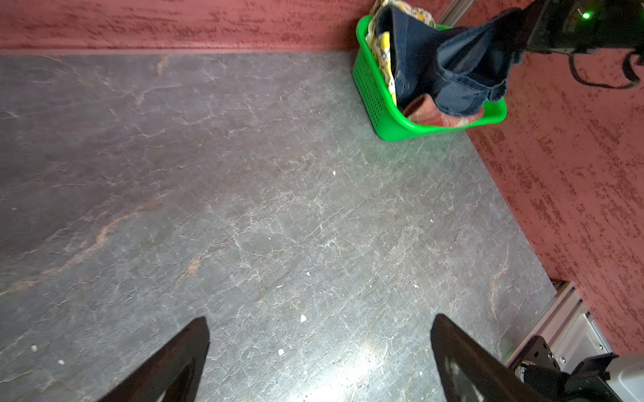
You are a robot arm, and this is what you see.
1. Is the claw hovering to the left of the basket at (390, 124)? Answer yes or no.
Yes
2. How far should the cloth at (421, 111) move left/right, up/down and forward/back, in the camera's frame, to reach where the basket at (390, 124) is?
44 millimeters left, then 11 millimeters down, then 39 millimeters forward
